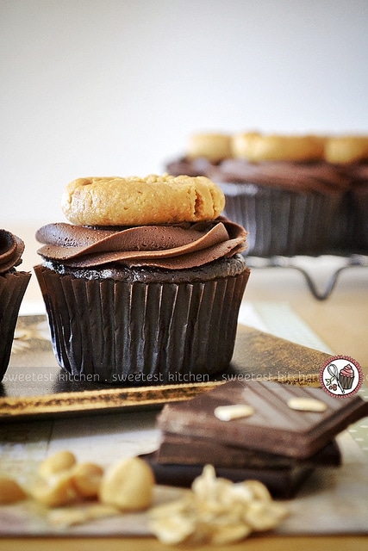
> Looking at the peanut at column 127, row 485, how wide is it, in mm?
About 13 mm.
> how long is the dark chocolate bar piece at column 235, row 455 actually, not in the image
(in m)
About 0.048 m.
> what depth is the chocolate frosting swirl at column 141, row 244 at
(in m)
About 0.387 m.
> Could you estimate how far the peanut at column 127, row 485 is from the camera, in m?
About 0.312 m.
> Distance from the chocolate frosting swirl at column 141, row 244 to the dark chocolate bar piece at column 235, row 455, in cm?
About 8.9 cm.
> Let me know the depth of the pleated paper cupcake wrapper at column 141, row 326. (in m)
About 0.397 m.
